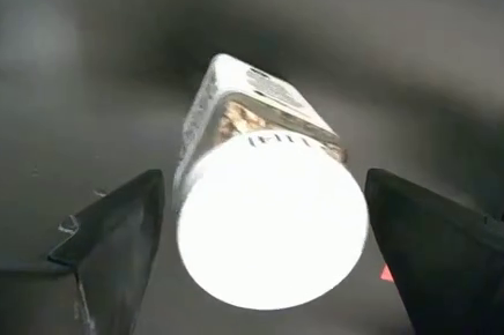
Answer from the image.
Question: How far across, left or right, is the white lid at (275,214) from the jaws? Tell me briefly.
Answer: 0.2 cm left, approximately.

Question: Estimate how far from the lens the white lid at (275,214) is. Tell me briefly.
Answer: Roughly 9.1 cm from the viewpoint.

